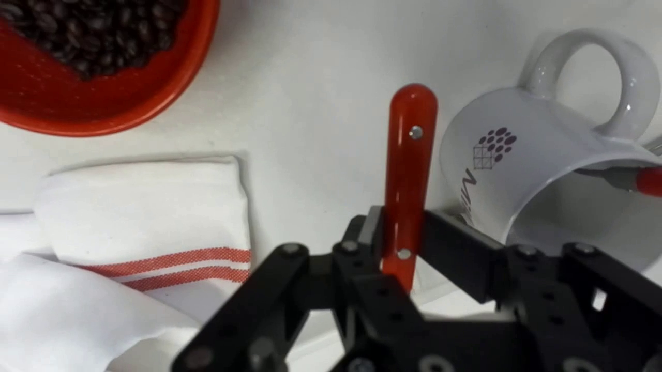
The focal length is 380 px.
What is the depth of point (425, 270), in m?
0.30
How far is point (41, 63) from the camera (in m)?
0.21
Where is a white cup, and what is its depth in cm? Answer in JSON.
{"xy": [537, 128], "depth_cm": 18.6}
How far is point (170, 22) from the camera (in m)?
0.20
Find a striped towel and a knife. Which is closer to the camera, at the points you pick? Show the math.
Striped towel: pixel (155, 193), depth ≈ 26.1 cm
Knife: pixel (412, 155), depth ≈ 14.7 cm
Compare the depths: 14.7 < 26.1
Closer to the camera: knife
